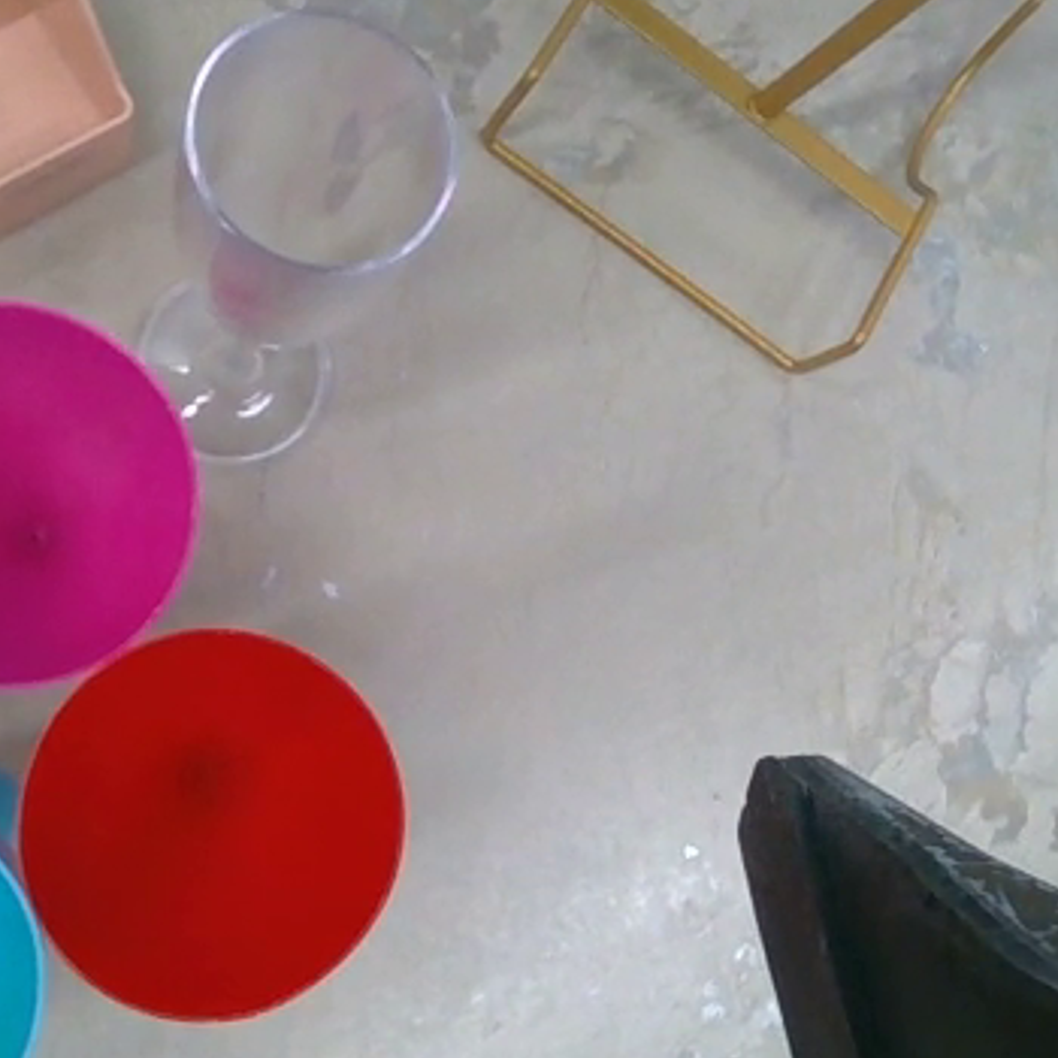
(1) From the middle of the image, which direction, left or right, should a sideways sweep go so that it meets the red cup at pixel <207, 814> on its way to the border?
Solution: left
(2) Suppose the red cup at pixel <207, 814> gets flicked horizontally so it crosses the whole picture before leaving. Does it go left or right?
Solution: right
